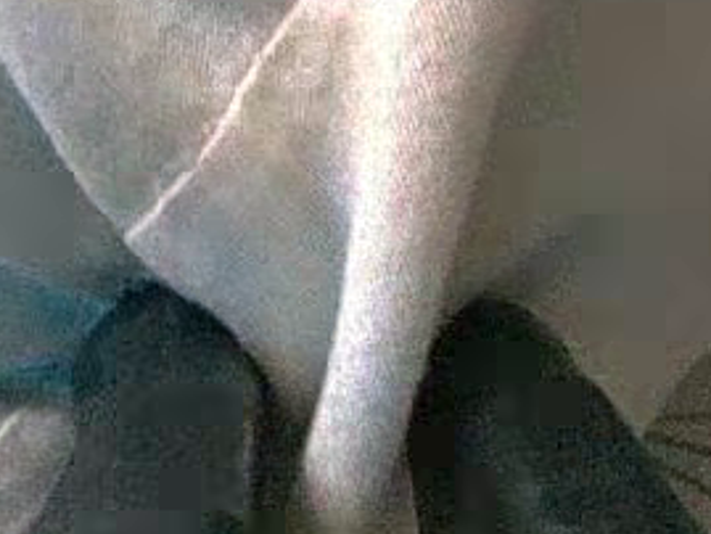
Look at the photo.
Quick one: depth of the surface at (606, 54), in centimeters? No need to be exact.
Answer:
8 cm
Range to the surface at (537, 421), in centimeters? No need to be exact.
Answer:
7 cm
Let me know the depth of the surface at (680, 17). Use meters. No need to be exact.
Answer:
0.08 m
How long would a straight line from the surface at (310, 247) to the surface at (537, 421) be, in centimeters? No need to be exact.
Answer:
2 cm
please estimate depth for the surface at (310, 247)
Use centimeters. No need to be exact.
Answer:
7 cm
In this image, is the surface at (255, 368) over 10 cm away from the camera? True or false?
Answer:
false
